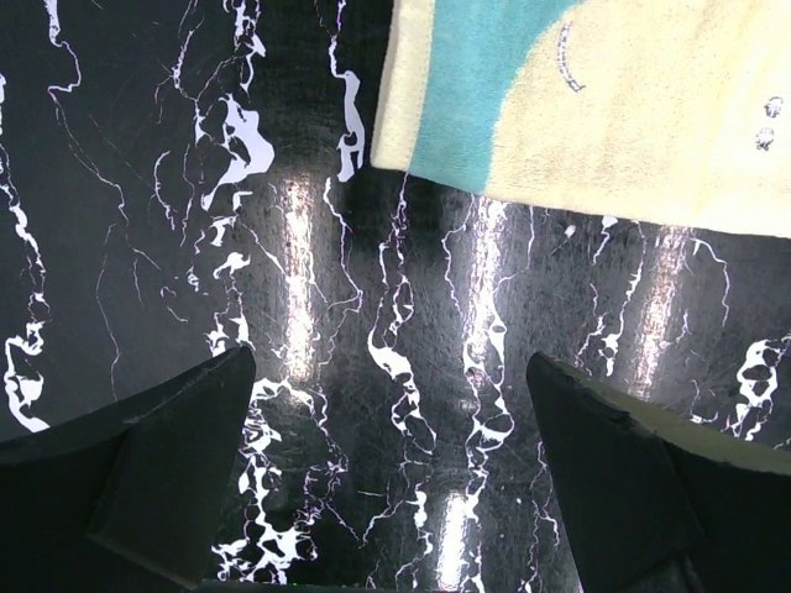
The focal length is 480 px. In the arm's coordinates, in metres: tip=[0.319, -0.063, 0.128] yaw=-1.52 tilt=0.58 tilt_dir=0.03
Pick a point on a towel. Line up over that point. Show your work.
Towel: at (640, 110)
Going straight down, the gripper lands at: (390, 274)
Offset right in the image ≈ 0.118 m
Offset up in the image ≈ 0.085 m
Image right, in the arm's axes = (cos(yaw), sin(yaw)) = (cos(-1.52), sin(-1.52)) = (0.051, -0.999)
Image up, in the arm's axes = (-sin(yaw), cos(yaw)) = (0.999, 0.051)
Move = offset right * image right + offset up * image up = 0.118 * (0.051, -0.999) + 0.085 * (0.999, 0.051) = (0.091, -0.114) m
Goal = tip + move = (0.319, -0.063) + (0.091, -0.114) = (0.410, -0.177) m
Distance to move = sqrt(0.091^2 + (-0.114)^2) = 0.146 m
Lined up before the move (within 0.02 m)? 0.146 >= 0.02, so no
